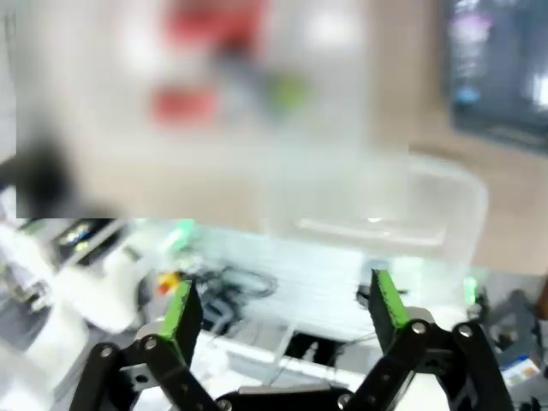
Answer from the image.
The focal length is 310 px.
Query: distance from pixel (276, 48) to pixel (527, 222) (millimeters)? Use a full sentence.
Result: Going straight from pixel (276, 48) to pixel (527, 222) covers 516 millimetres.
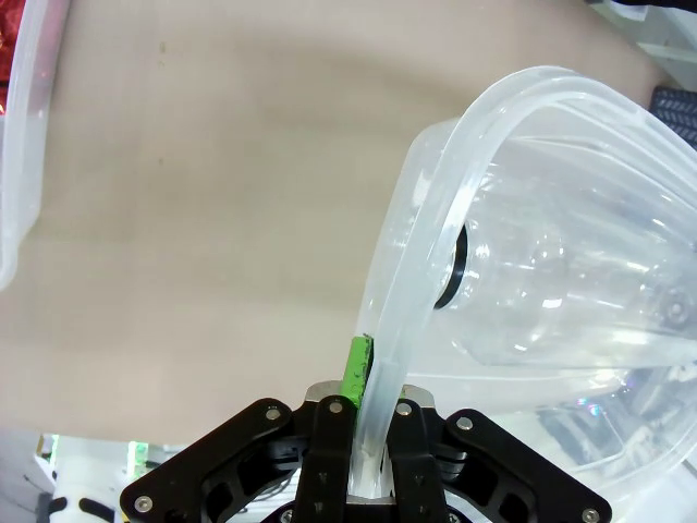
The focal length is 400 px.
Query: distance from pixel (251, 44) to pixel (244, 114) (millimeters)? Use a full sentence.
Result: Going straight from pixel (251, 44) to pixel (244, 114) covers 57 millimetres.
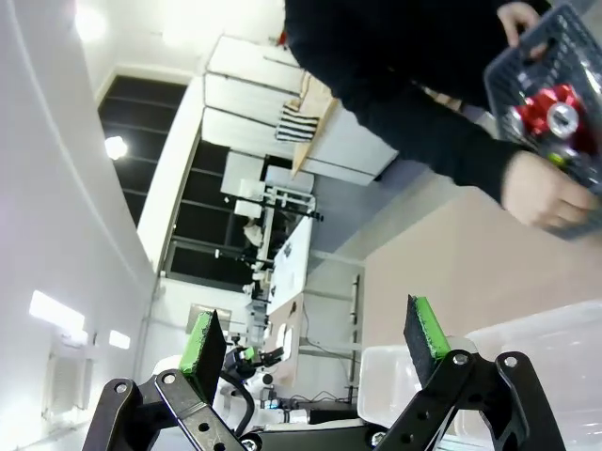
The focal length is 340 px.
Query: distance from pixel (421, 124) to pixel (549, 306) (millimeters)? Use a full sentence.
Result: Going straight from pixel (421, 124) to pixel (549, 306) covers 393 millimetres.
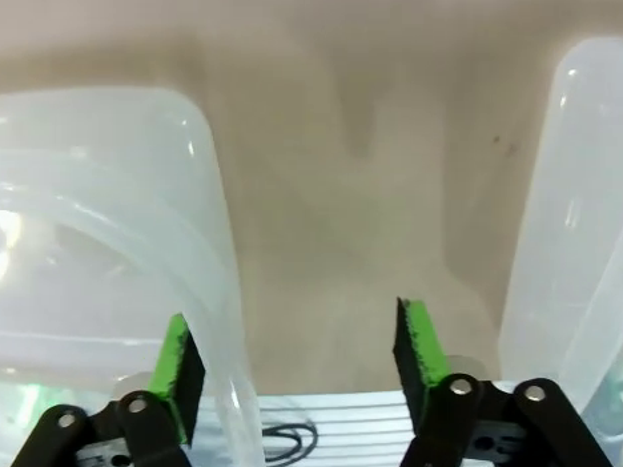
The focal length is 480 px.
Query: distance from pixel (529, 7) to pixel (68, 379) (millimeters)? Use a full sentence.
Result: Going straight from pixel (529, 7) to pixel (68, 379) covers 287 millimetres.
